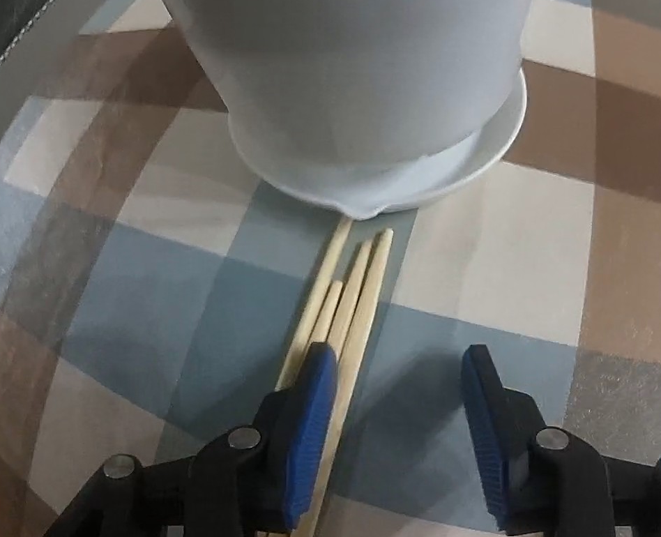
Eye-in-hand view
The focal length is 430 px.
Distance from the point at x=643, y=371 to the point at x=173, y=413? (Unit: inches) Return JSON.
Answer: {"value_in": 6.3}
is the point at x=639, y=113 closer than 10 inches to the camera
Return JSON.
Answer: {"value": true}
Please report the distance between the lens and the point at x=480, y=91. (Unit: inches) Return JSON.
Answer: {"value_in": 4.1}
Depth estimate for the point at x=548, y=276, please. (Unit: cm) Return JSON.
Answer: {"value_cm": 13.0}
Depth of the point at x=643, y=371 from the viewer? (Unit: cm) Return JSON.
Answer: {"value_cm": 11.1}
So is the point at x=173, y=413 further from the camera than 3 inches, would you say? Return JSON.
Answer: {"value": true}
